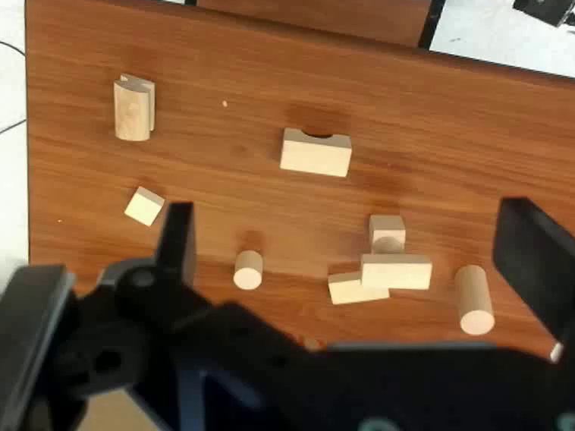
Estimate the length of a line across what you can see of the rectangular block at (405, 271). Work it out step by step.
Actual size ≈ 6.2 cm
Edges: (361, 270), (431, 272)
Apparent size = sqrt((431 - 361)^2 + (272 - 270)^2) = 70 px
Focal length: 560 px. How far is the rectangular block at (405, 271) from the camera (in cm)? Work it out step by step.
Distance from the camera = focal length * actual size / apparent size = 560 * 6.2 / 70 = 49.6 cm
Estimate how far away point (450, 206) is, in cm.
55.4
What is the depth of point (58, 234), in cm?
61.6
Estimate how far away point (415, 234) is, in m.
0.57
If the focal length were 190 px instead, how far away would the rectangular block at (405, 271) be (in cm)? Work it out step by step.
Distance from the camera = focal length * actual size / apparent size = 190 * 6.2 / 70 = 16.8 cm
